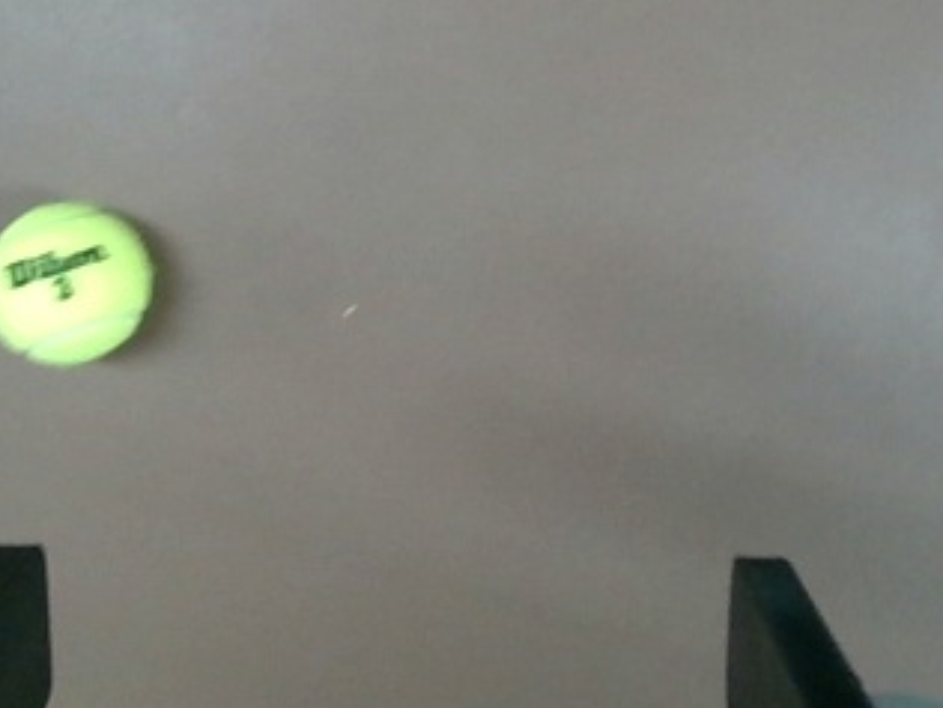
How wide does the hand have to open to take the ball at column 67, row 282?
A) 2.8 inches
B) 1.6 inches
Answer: A
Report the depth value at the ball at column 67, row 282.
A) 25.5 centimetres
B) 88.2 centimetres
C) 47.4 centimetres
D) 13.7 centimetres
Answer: C
